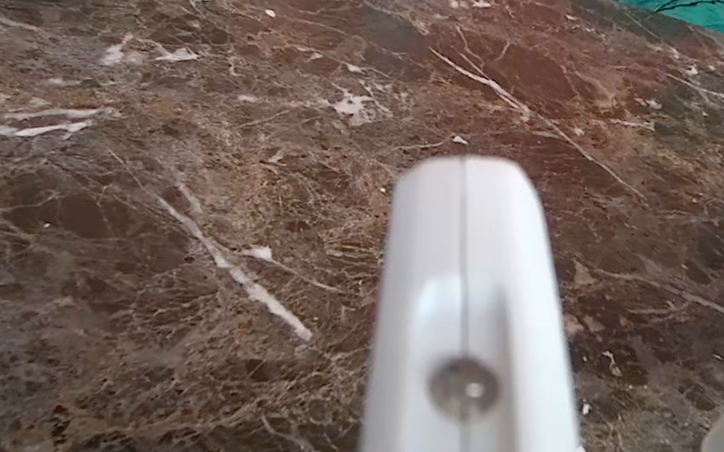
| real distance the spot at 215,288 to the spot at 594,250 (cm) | 19.7 |
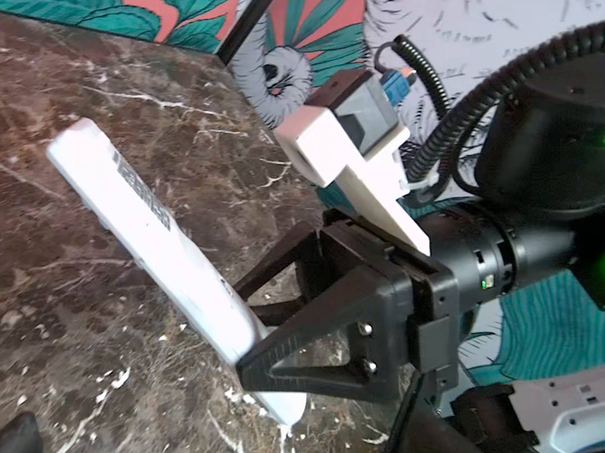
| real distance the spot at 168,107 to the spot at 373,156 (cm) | 48.9 |
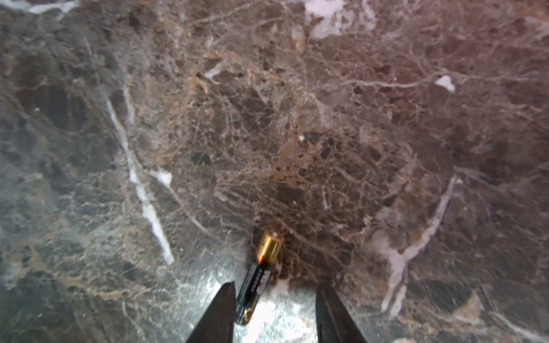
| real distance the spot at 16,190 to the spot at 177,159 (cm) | 9.1 |
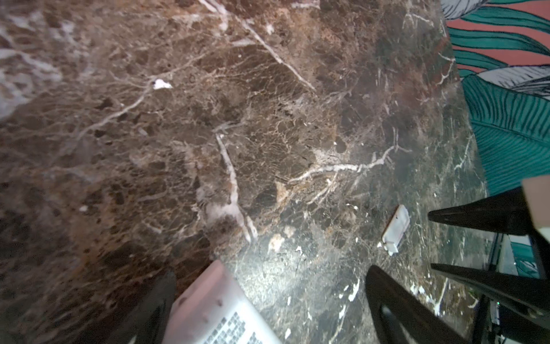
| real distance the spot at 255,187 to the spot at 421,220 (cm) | 27.1 |
